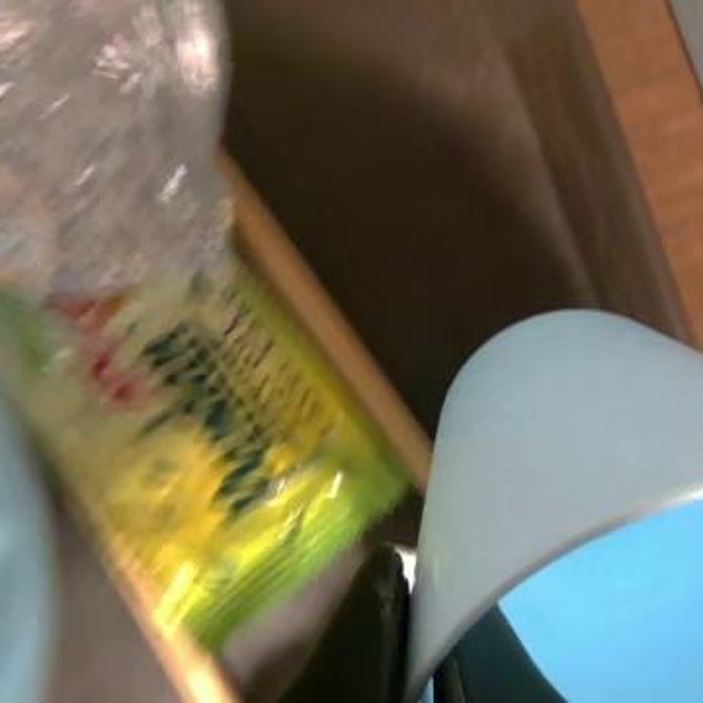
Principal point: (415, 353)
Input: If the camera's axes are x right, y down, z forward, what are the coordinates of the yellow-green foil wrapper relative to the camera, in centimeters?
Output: [-3.9, 2.4, 13.2]
